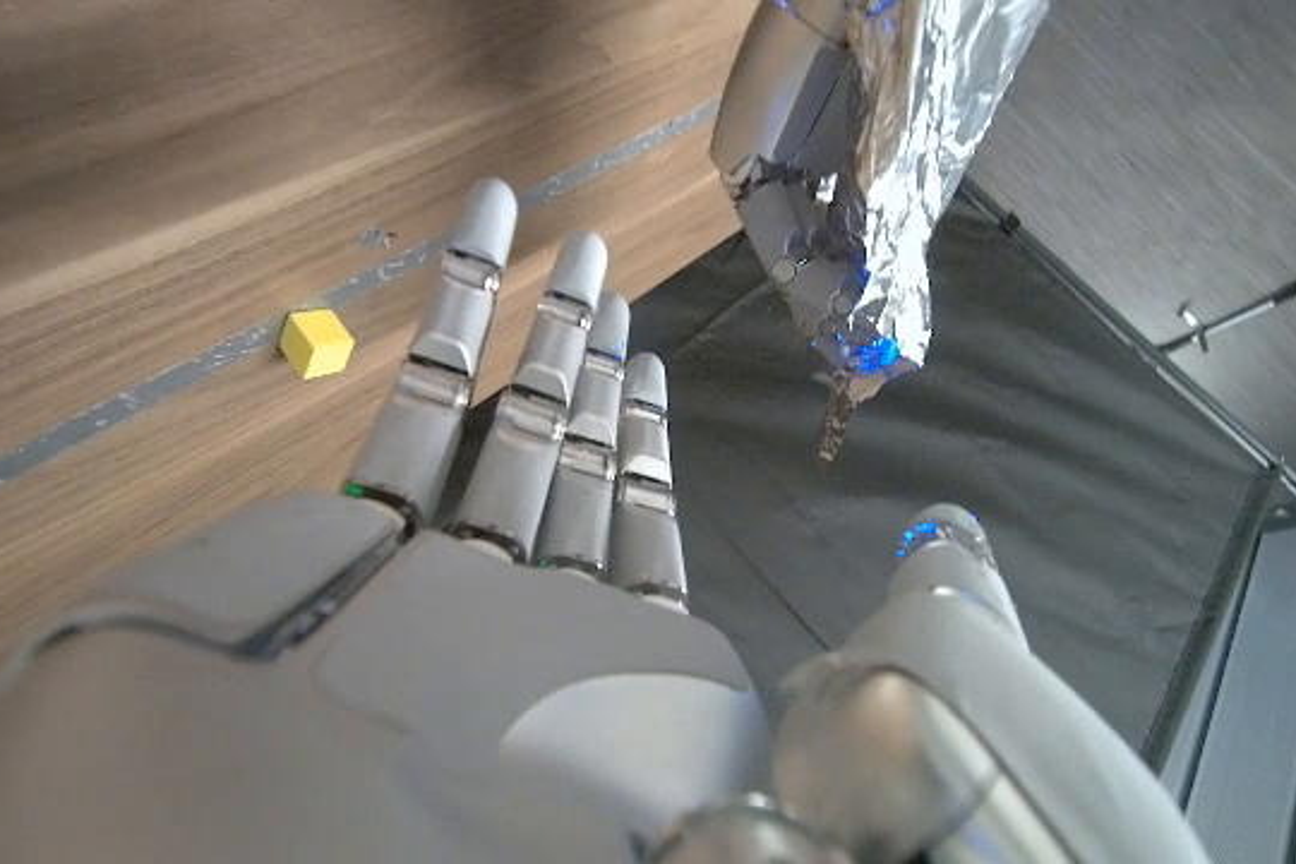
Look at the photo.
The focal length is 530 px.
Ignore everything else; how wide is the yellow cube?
3.7 centimeters or so.

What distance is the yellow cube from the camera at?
About 30.3 centimeters.

